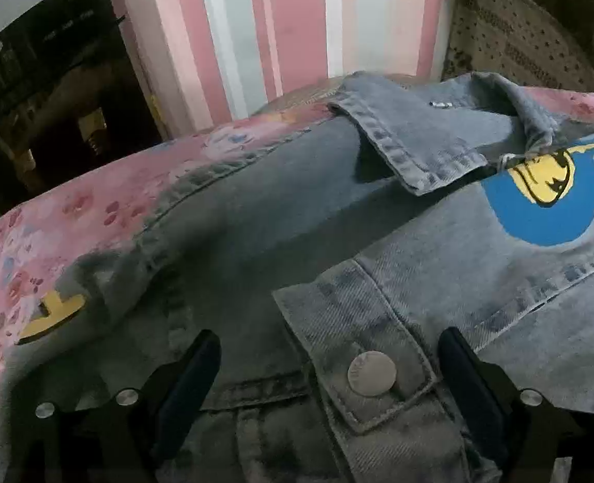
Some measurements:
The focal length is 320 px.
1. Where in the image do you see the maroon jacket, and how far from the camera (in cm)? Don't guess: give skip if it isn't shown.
skip
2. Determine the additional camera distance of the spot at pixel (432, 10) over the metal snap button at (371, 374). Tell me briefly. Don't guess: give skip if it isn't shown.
Roughly 47.0 centimeters.
